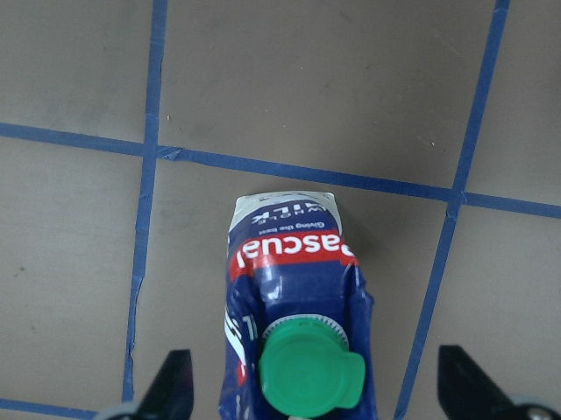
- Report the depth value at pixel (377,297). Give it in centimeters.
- 33.2 cm
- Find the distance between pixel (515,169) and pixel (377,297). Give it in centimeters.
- 14.5 cm
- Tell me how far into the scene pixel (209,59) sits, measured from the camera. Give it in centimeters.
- 28.9 cm
